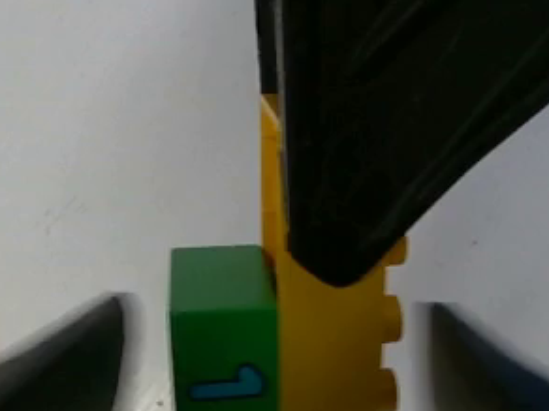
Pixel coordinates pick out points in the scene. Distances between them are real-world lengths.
Q1. What is the direct line distance between pixel <8, 344> and pixel <36, 158>?
A1. ~10.1 cm

Q2. What is the distance between the camera and pixel <484, 243>?
A2. ~39.0 cm

Q3. From pixel <499, 248>, how far is pixel <484, 243>?
A3. ~0.9 cm

Q4. Measure how far pixel <371, 0> and pixel <170, 181> are from each other.
A4. ~30.8 cm

Q5. Along the viewing direction, how far away is pixel <499, 248>?
A5. ~38.9 cm

Q6. the depth at pixel <36, 158>?
A6. ~40.8 cm

Q7. Please determine whether pixel <8, 344> is closer to the camera than pixel <371, 0>. Write 1 for yes and 0 for no.
A7. 0

